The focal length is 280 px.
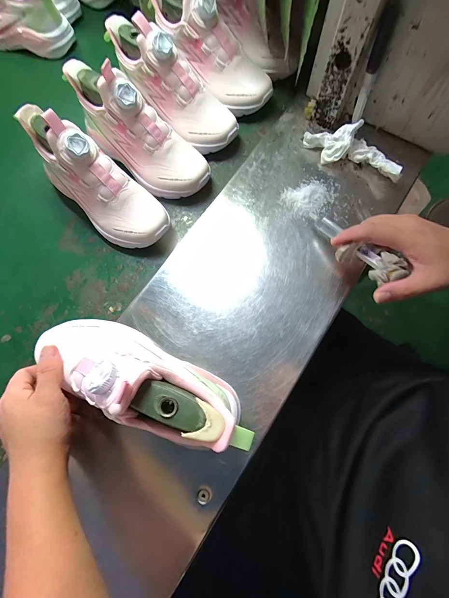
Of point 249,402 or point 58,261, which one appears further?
point 58,261

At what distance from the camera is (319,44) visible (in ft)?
1.294

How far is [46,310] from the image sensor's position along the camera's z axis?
41.2 cm

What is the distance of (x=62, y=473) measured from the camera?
0.841 ft

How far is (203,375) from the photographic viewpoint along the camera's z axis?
12.11 inches

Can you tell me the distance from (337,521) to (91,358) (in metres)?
0.279

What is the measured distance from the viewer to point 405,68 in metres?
0.354

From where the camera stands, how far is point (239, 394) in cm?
34.6

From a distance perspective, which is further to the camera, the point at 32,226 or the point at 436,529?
the point at 32,226

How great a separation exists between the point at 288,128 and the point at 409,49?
16.7 cm

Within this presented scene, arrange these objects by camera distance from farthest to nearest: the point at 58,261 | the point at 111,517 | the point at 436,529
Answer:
the point at 58,261
the point at 111,517
the point at 436,529

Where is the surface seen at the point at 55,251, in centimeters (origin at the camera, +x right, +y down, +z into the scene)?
(-26.1, -7.3, 43.6)

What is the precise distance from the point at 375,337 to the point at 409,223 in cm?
27.6

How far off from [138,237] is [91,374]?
227 millimetres

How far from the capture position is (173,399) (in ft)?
0.783

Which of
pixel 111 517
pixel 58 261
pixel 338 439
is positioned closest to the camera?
pixel 338 439

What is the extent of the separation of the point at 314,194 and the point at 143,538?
0.516 m

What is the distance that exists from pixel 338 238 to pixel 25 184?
49.6 cm

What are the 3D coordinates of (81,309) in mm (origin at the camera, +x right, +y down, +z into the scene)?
(-209, 15, 413)

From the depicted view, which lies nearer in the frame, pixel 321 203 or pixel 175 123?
pixel 321 203

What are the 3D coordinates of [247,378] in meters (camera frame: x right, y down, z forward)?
(0.028, 0.099, 0.351)

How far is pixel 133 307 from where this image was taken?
379mm

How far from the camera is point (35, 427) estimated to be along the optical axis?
0.262m
